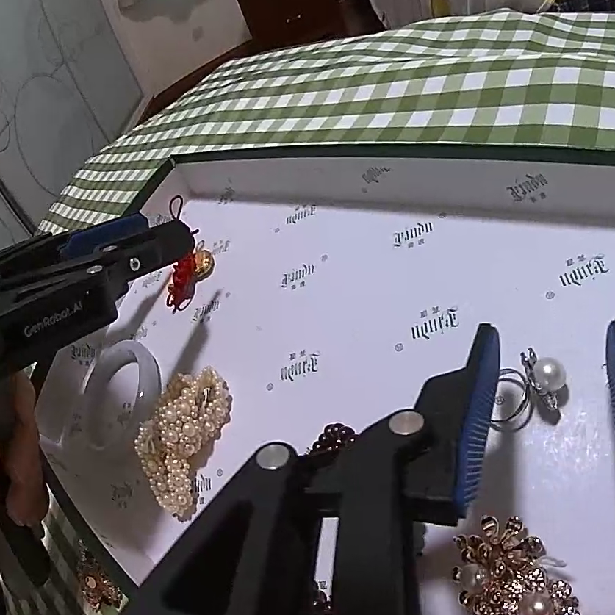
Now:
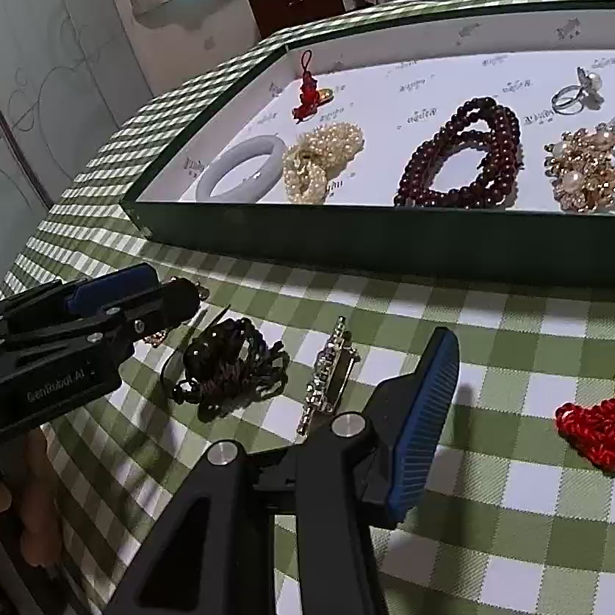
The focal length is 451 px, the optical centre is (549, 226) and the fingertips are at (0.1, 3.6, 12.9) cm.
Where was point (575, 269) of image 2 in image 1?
out of view
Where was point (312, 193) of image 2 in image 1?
[178, 497]
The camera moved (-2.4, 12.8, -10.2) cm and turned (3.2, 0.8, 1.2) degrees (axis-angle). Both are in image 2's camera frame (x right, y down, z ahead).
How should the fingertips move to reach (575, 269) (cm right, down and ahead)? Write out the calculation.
Match in image 1: out of view, so can't triangulate
Depth by eye ≈ 14.5 cm
Right of the camera = (x - centre x) * depth / focal length = (575 - 549) * 14.5 / 451 = 0.8 cm
Down from the camera = (y - centre y) * depth / focal length = (269 - 226) * 14.5 / 451 = 1.4 cm
Offset = (right, down, depth) - fingertips = (0.8, 1.4, 14.5) - (0.1, 3.6, 12.9) = (0.7, -2.2, 1.6) cm
Would the fingertips close on that exact spot? no
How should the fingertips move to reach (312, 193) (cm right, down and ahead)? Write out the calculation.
Match in image 1: (178, 497)
Lens distortion: too large to triangulate
Depth by eye ≈ 20.0 cm
Right of the camera ≈ -11.7 cm
Down from the camera ≈ -1.6 cm
Offset = (right, down, depth) - fingertips = (-11.7, -1.6, 20.0) - (0.1, 3.6, 12.9) = (-11.8, -5.2, 7.1) cm
Would the fingertips close on that exact spot? no
